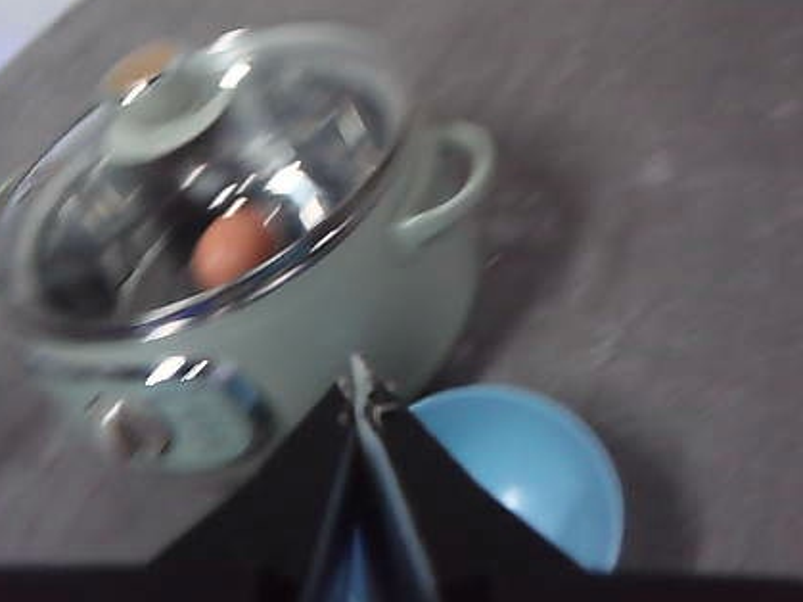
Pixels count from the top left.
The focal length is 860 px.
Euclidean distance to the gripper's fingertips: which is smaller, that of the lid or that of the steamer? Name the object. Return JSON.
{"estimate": "steamer"}
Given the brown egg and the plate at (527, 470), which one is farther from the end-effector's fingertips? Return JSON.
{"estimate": "brown egg"}
